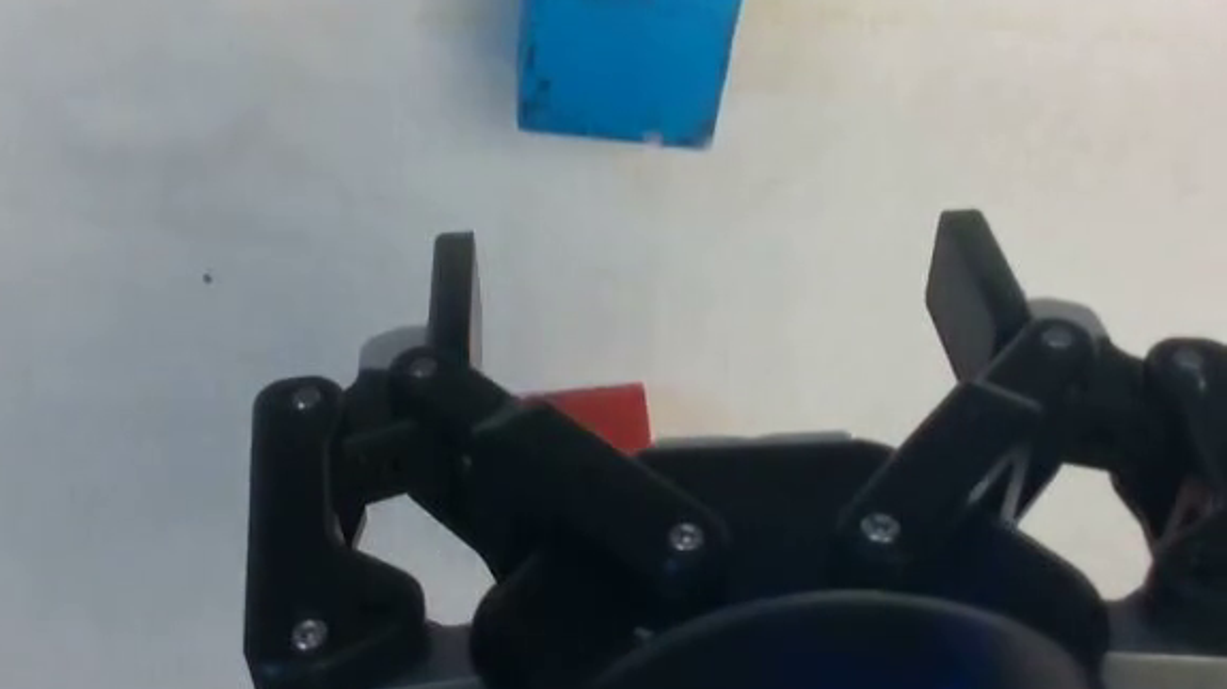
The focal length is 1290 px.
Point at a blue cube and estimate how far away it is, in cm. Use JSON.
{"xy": [630, 20], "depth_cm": 30.7}
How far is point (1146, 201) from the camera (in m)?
0.392
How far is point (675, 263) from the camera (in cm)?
40.3
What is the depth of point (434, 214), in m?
0.393
